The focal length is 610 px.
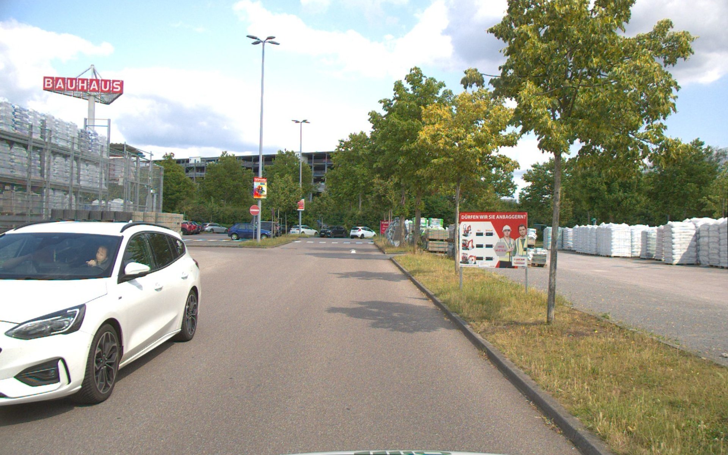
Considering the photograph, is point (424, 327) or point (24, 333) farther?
point (424, 327)

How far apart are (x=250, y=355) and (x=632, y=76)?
5.70 meters

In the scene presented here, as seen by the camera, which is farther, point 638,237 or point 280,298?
point 638,237

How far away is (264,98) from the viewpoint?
38.5 m

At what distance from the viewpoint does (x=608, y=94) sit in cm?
718

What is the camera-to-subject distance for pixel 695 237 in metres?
29.7

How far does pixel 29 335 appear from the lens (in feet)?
15.5

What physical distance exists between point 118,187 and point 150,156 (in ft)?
14.4

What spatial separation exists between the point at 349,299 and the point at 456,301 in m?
2.59

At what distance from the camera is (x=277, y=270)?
65.4 feet

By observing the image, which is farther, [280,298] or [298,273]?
[298,273]

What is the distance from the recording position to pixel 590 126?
298 inches

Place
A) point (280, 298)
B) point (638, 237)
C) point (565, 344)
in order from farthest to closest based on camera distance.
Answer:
1. point (638, 237)
2. point (280, 298)
3. point (565, 344)

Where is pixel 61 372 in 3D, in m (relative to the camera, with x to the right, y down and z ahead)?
(-2.48, 1.14, 4.92)

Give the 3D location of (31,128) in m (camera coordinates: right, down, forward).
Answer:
(-10.57, -2.84, 19.10)

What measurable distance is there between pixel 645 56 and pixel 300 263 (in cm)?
1779

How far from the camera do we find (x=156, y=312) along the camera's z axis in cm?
635

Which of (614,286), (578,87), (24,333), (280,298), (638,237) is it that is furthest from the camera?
(638,237)

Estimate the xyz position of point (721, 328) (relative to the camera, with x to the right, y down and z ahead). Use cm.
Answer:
(526, 150, 917)

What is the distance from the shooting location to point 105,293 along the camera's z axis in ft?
18.0

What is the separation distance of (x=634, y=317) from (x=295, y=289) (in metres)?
7.49

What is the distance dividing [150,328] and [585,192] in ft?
148

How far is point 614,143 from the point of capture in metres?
8.02
